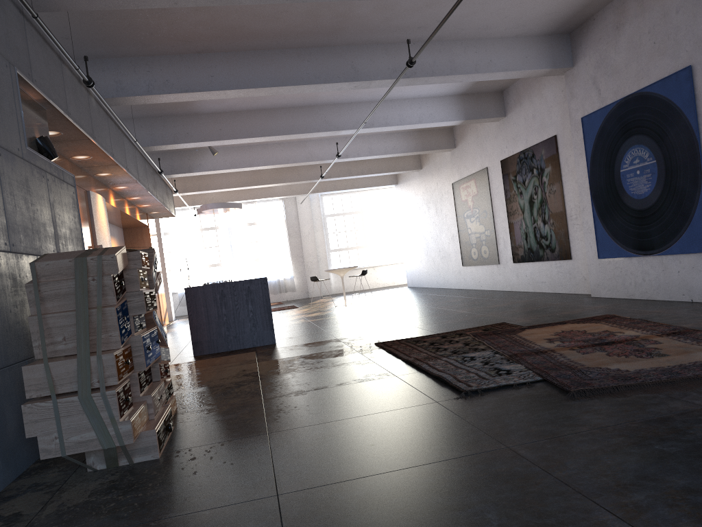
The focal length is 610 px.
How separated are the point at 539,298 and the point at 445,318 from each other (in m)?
2.03

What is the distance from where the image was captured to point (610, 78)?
27.1 feet

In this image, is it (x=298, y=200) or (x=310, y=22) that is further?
(x=298, y=200)

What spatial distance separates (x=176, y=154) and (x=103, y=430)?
1117 cm

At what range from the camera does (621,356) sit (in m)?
4.52

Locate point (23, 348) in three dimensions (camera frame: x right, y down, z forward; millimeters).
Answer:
(-2255, 456, 3877)

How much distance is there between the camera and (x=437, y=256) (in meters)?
17.3

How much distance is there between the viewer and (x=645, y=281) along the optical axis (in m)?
8.10

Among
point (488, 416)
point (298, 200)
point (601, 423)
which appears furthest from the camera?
point (298, 200)

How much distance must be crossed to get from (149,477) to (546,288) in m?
9.20

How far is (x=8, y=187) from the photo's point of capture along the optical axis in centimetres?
399

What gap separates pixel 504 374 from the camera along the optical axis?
448 centimetres

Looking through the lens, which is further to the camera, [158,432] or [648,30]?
[648,30]

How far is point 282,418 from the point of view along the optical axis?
13.4ft

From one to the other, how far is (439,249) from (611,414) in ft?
45.7

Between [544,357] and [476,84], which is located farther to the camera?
[476,84]

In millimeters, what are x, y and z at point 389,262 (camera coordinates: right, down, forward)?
(497, -552, 23441)

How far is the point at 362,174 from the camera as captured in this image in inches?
679

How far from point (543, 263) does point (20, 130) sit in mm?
8919

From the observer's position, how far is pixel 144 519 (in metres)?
2.60

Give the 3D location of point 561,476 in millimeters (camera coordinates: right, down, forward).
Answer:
(750, 811, 2467)

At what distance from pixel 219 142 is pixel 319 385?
708 centimetres

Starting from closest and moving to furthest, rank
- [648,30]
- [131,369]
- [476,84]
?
[131,369] < [648,30] < [476,84]
